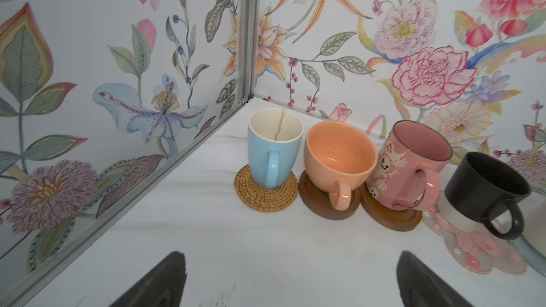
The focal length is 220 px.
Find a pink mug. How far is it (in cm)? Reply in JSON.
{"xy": [415, 154], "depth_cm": 30.2}
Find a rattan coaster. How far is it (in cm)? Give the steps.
Position in the image: (266, 200)
Edge pixels: (234, 184), (297, 195)
Size in pixels = sqrt((297 - 234)**2 + (195 - 184)**2) = 64 px
Physical size ~ 10.4 cm
Distance = focal length * physical size / size in pixels = 220 * 10.4 / 64 = 35.8 cm
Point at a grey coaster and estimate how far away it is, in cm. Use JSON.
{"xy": [541, 262], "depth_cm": 35.2}
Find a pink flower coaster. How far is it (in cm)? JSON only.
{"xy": [482, 252], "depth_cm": 34.9}
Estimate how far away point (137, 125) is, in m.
0.359
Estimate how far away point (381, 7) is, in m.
0.467
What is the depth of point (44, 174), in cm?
25.8
